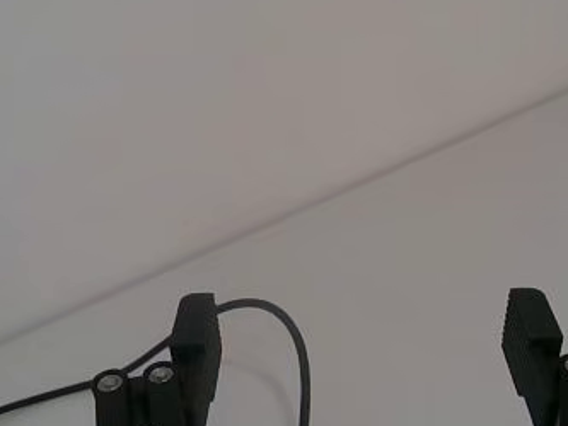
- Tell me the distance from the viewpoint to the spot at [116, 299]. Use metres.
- 0.548 m.
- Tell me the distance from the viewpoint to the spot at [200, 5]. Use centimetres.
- 51.2 cm.
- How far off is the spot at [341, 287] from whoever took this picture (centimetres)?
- 48.1 cm.
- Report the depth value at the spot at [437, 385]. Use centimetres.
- 36.2 cm.
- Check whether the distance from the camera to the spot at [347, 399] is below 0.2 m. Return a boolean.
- False
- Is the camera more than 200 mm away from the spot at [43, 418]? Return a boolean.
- True
